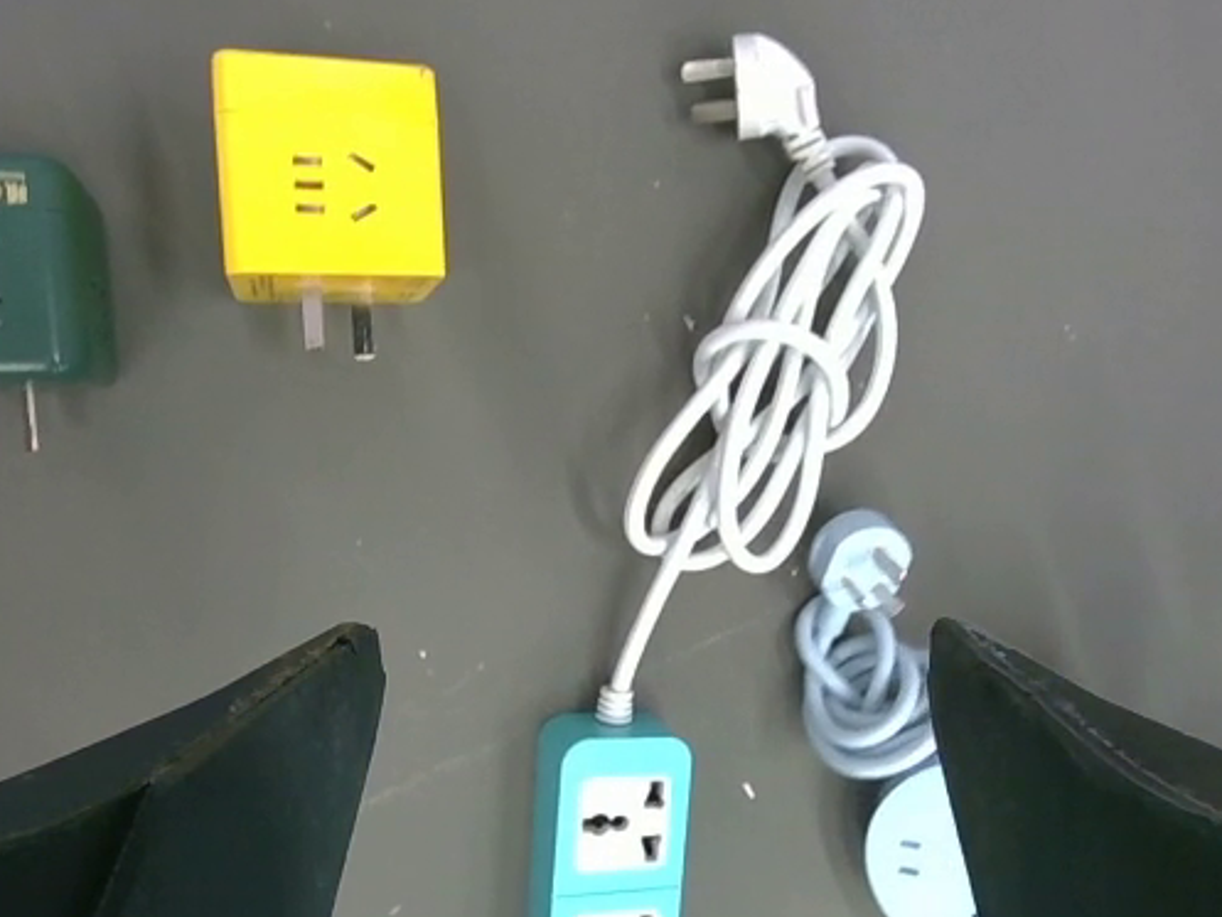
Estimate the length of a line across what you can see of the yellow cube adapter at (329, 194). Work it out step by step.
Actual span ≈ 6.0 cm
Opposite edges: (218, 200), (444, 188)
Apparent span = √((444 - 218)² + (200 - 188)²) = 226 px
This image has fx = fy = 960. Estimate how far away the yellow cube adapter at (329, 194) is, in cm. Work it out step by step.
Depth = focal length × actual span / apparent span = 960 × 6.0 / 226 = 25.5 cm
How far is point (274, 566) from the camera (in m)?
0.32
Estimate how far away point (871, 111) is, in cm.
38.3
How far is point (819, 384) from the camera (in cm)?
34.9
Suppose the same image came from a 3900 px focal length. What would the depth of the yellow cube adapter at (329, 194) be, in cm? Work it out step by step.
Depth = focal length × actual span / apparent span = 3900 × 6.0 / 226 = 103.5 cm
